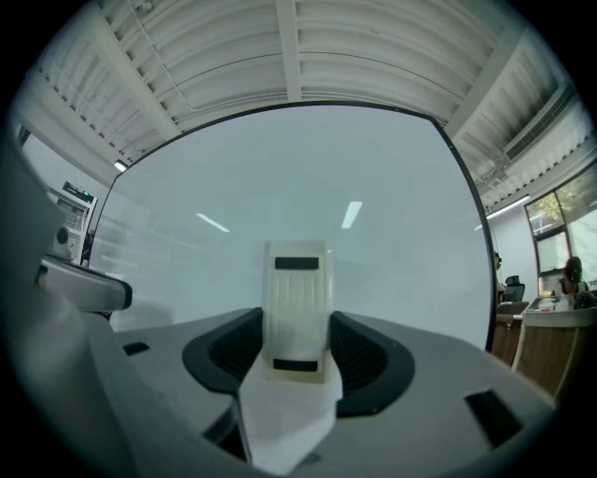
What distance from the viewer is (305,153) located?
18.9 cm

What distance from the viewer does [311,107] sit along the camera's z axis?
22.4 cm

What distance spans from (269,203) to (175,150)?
1.086ft

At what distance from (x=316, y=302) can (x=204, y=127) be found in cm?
43.9

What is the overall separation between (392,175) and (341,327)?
203 mm

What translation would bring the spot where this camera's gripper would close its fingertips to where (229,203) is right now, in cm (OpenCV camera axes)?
(-8.9, -10.1, 8.3)

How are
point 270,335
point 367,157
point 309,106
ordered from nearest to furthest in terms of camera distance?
point 270,335 → point 367,157 → point 309,106

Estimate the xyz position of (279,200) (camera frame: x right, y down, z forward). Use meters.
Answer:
(-0.021, -0.047, 0.180)

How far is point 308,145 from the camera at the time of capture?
19.2cm

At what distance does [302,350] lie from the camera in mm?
85

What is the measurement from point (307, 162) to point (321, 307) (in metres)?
0.180

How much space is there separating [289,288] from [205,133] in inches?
15.13

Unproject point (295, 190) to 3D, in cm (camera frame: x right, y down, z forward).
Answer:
(-0.1, -6.0, 18.0)

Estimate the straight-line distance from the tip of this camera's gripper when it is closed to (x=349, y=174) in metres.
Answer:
0.173

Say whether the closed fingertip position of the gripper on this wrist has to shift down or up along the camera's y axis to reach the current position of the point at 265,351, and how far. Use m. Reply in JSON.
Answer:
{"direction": "down", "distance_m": 0.032}

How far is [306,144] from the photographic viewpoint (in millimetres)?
193

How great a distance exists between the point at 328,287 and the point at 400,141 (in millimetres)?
264

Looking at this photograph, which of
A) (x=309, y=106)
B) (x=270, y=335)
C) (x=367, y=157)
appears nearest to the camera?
(x=270, y=335)

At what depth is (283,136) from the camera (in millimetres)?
204

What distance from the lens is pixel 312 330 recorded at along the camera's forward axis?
8.7 centimetres

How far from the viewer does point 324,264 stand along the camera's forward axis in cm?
9.6

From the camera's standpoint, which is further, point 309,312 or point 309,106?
point 309,106

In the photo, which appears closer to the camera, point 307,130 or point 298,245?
point 298,245

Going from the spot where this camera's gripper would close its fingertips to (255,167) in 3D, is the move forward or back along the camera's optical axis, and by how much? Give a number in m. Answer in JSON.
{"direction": "forward", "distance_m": 0.087}

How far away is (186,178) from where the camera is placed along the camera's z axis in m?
0.214

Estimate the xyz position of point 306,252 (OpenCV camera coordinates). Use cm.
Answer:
(0.8, 1.2, 10.0)

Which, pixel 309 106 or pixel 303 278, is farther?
pixel 309 106
